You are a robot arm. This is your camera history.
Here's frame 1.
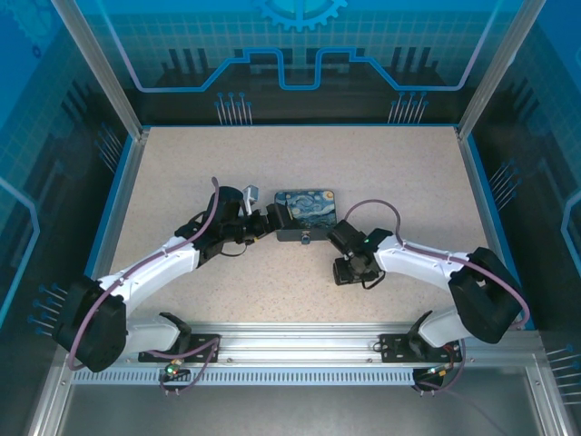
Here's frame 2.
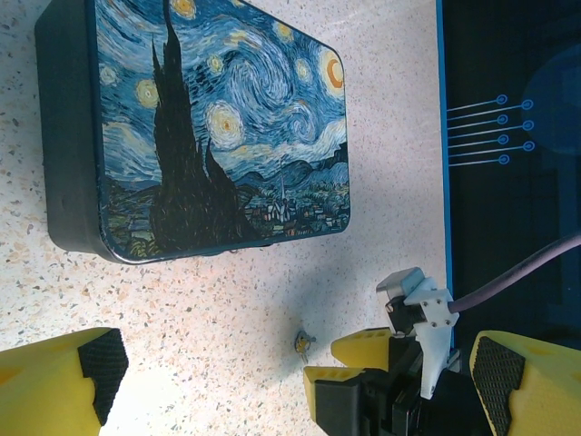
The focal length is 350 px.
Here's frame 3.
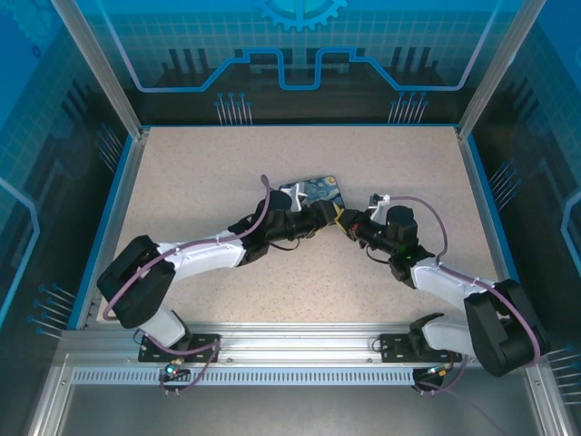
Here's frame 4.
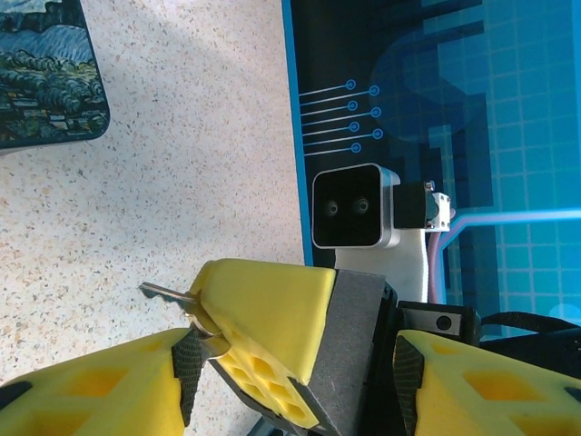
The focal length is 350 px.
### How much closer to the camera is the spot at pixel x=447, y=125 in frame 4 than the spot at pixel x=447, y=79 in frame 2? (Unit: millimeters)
153 millimeters

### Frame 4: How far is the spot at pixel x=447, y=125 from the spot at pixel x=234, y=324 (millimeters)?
565 millimeters

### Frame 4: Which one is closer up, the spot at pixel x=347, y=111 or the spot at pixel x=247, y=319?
The spot at pixel x=247, y=319

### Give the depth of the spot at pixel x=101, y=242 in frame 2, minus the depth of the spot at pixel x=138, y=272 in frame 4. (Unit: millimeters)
-146 millimeters

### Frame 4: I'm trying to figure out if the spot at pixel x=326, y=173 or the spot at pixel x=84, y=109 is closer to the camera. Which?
The spot at pixel x=84, y=109

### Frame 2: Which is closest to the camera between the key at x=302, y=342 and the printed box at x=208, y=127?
The printed box

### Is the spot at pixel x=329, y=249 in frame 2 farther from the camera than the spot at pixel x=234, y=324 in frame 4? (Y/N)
Y

